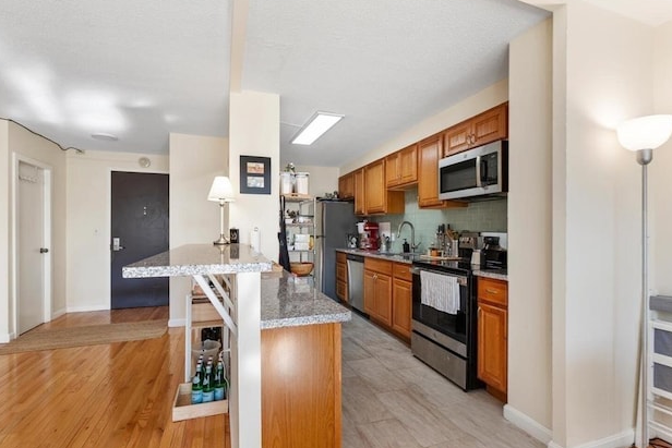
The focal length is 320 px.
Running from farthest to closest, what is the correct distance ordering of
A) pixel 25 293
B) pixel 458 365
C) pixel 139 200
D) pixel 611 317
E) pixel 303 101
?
pixel 139 200
pixel 25 293
pixel 303 101
pixel 458 365
pixel 611 317

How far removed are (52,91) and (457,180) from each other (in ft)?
11.6

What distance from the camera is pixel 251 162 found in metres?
2.78

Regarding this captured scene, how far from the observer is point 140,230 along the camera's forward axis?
4968mm

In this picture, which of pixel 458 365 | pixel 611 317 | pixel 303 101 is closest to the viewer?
pixel 611 317

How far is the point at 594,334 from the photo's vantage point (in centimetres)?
171

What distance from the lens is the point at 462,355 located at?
240cm

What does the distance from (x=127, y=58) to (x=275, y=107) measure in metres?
1.09

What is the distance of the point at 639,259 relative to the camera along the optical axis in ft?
6.05

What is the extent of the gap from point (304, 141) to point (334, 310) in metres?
3.11

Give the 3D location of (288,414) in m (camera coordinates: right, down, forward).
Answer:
(-0.20, 0.78, 1.31)

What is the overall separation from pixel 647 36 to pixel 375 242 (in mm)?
3557

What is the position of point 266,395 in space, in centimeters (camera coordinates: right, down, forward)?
(-28, 69, 129)

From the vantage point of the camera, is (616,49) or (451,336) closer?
(616,49)

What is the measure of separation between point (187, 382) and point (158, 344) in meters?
1.29

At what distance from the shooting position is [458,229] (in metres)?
3.36

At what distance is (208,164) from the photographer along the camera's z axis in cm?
420

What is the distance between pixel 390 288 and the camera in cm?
360

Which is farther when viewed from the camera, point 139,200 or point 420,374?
point 139,200

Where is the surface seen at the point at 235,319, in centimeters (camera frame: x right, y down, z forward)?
(-42, 40, 132)

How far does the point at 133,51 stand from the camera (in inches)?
82.5

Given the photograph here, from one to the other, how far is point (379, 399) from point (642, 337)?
1567 mm

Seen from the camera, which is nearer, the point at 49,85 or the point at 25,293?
the point at 49,85
